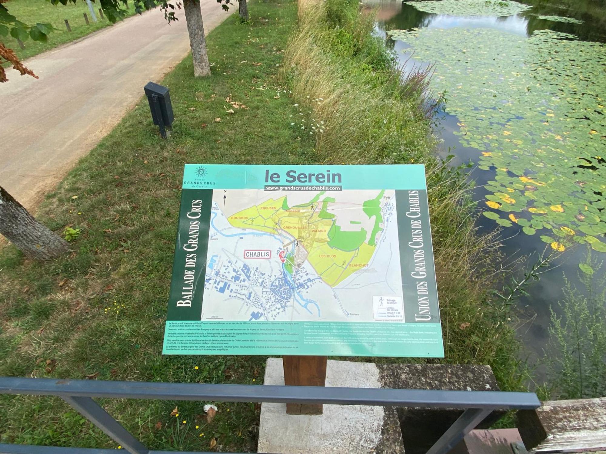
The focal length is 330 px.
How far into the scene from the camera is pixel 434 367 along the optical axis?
2512 millimetres

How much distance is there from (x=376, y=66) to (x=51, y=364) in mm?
8979

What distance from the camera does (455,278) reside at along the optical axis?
3.46 m

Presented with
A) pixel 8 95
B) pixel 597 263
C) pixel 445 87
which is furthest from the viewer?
pixel 445 87

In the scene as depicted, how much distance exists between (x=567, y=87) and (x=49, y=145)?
35.8 feet

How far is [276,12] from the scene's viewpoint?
1310cm

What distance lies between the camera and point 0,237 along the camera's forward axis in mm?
3701

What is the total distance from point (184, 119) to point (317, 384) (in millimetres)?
5035

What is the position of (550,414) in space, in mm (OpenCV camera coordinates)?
(1173, 890, 1568)

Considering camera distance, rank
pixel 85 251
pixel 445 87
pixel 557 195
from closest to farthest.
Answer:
pixel 85 251 < pixel 557 195 < pixel 445 87

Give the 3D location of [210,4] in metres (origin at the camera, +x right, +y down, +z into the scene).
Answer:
(-4.24, -10.19, 15.15)

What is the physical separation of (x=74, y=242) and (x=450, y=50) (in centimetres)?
1108

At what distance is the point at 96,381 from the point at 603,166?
7365 millimetres

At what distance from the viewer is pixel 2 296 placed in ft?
9.86

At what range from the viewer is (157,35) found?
10.5m

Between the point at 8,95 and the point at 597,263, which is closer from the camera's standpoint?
the point at 597,263

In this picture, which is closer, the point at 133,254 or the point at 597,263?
the point at 133,254

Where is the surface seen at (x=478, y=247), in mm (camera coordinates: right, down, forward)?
(2019, 232, 3811)

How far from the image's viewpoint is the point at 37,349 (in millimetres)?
2633

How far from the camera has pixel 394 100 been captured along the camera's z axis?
6578mm

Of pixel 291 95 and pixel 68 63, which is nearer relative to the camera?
pixel 291 95

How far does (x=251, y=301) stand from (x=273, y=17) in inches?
535

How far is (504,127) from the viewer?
659 centimetres
